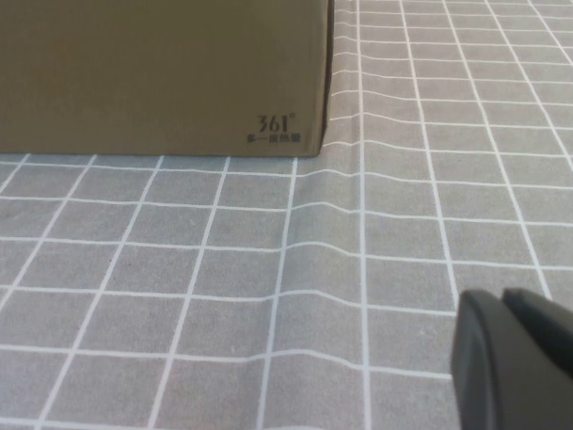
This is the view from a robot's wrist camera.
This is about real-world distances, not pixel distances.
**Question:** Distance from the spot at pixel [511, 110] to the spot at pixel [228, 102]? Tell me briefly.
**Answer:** They're about 23.3 cm apart.

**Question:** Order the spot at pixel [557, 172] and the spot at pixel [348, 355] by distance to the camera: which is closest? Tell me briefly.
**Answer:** The spot at pixel [348, 355] is closer to the camera.

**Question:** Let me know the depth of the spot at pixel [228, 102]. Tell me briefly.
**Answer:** Roughly 37.4 cm.

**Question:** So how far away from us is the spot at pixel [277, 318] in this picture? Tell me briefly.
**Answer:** I'd estimate 28.9 cm.

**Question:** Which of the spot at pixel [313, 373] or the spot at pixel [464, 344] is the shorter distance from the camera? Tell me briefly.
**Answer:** The spot at pixel [464, 344], by the look of it.

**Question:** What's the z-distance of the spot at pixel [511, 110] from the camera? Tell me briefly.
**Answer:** I'd estimate 45.8 cm.

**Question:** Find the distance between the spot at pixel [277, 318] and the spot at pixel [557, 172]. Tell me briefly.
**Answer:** Just about 23.0 cm.

